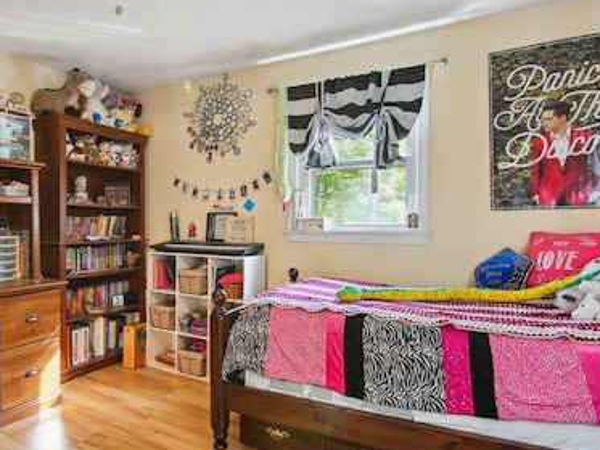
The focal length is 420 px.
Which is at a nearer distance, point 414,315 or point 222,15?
point 414,315

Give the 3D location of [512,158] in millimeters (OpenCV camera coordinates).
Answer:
(1243, -403, 2771)

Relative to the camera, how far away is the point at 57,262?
9.58ft

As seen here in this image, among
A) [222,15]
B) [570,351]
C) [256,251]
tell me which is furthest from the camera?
[256,251]

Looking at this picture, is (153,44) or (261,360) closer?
(261,360)

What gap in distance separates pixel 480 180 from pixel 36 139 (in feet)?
10.5

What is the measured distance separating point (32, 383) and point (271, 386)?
156 cm

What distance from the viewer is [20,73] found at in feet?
9.42

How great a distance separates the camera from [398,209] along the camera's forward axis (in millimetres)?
3051

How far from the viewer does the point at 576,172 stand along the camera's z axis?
8.77ft

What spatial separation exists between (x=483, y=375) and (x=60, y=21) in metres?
2.97

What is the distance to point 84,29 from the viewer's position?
255 centimetres

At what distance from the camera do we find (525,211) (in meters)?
2.76

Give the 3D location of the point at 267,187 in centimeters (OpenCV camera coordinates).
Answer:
(-28, -30, 333)

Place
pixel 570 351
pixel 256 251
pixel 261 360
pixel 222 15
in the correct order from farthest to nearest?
1. pixel 256 251
2. pixel 222 15
3. pixel 261 360
4. pixel 570 351

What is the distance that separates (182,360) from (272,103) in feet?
7.09

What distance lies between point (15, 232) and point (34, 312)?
68 centimetres

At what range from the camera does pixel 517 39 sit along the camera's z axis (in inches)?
108

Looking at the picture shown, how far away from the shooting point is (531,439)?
1.68 metres

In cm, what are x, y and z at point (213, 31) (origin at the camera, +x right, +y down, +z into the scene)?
(-60, -130, 272)

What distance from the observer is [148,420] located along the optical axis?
2.41 meters

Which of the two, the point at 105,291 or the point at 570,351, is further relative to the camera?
the point at 105,291

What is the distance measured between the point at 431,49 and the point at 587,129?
1.00 m
